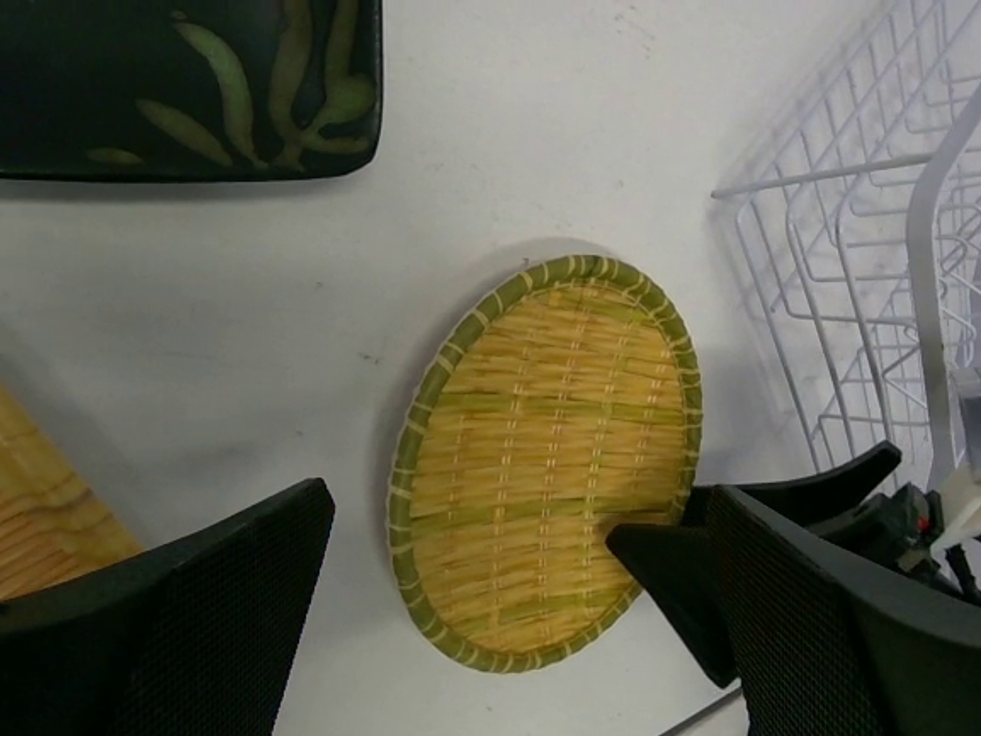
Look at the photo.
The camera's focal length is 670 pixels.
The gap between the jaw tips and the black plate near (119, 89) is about 0.13 m.
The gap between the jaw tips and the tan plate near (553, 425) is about 0.13 m.
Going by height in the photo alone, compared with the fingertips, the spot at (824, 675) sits lower.
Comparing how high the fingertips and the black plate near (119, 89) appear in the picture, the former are lower.
